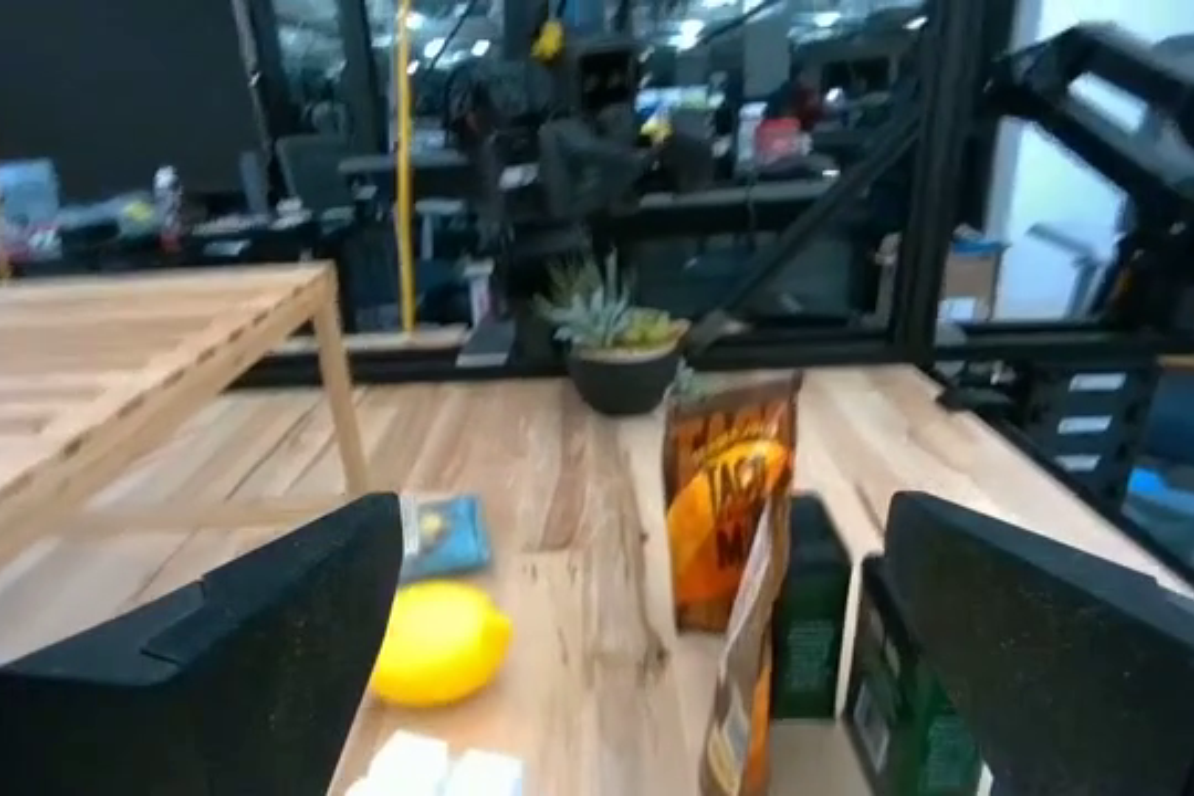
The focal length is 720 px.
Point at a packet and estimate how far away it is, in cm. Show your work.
Position in the image: (730, 427)
Edge pixels: (716, 631), (733, 388)
Size in the image = √((733 − 716)² + (631 − 388)²) = 244 px
Actual size ≈ 12.9 cm
Distance = focal length × actual size ÷ size in the image = 720 × 12.9 ÷ 244 = 38.1 cm
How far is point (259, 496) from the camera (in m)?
0.554
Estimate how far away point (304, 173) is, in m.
2.648
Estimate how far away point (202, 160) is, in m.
2.618
